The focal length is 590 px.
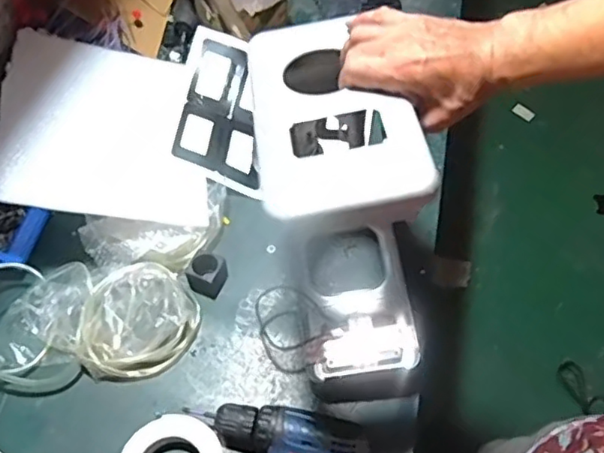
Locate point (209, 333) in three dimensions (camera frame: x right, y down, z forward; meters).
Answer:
(-0.124, 0.144, 0.796)

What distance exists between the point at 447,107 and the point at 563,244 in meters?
1.33

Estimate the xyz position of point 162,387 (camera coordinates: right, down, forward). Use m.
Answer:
(-0.179, 0.206, 0.759)

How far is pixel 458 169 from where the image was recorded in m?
1.71

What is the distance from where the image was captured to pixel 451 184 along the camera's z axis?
5.480 feet

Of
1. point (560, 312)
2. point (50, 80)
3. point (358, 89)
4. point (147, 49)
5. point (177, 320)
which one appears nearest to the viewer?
point (358, 89)

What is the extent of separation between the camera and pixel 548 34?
0.45 meters

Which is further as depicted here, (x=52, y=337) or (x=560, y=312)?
(x=560, y=312)

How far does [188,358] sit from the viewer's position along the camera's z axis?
2.554ft

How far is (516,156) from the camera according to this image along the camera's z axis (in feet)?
5.77

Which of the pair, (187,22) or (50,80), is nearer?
(50,80)

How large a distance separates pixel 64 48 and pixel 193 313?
447 millimetres

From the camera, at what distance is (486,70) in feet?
1.60

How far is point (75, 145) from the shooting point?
2.617 feet

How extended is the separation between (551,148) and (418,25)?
1409 millimetres

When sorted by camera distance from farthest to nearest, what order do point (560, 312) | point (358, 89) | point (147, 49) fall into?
point (560, 312) → point (147, 49) → point (358, 89)

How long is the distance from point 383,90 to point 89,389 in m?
0.53

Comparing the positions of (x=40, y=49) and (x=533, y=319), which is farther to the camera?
(x=533, y=319)

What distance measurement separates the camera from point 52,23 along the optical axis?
91.9 centimetres

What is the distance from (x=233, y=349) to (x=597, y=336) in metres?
1.20

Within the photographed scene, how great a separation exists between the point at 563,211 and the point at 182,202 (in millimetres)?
1280

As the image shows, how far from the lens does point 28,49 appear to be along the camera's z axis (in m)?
0.86

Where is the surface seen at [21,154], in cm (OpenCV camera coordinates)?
(-35.7, -9.2, 75.3)
